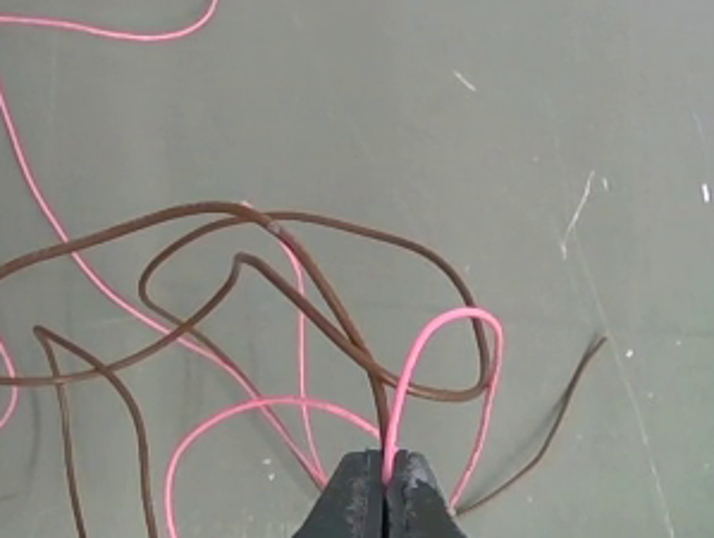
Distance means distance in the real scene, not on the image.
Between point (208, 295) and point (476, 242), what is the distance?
11.0 centimetres

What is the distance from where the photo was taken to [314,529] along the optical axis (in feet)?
0.35

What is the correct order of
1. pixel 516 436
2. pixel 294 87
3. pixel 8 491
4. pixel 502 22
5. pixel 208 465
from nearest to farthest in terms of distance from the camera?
pixel 8 491 < pixel 208 465 < pixel 294 87 < pixel 516 436 < pixel 502 22

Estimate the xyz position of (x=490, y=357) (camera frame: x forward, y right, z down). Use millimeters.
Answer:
(354, 51, 34)

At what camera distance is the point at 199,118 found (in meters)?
0.31

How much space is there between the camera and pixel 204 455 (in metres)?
0.30

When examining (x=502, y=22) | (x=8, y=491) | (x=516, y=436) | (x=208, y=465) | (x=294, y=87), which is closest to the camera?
(x=8, y=491)

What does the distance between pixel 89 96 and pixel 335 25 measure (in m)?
0.10

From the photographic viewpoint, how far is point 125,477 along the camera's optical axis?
283 millimetres

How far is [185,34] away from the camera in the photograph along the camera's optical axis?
31.5 centimetres

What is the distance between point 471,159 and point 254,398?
128 millimetres

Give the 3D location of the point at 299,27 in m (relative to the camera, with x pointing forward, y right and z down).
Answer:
(0.336, -0.020, -0.084)

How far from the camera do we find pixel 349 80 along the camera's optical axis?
1.125ft

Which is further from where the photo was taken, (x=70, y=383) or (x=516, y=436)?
(x=516, y=436)

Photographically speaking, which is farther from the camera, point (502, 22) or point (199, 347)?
point (502, 22)

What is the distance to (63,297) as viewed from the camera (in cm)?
28.3

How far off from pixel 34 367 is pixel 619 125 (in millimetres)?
261

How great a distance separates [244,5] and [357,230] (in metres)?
0.09

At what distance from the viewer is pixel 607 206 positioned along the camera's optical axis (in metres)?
0.40

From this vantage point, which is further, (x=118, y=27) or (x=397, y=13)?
(x=397, y=13)

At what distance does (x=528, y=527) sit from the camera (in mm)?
352

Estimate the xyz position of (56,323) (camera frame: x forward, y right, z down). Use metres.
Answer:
(0.281, -0.090, 0.017)

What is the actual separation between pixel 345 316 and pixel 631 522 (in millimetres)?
157
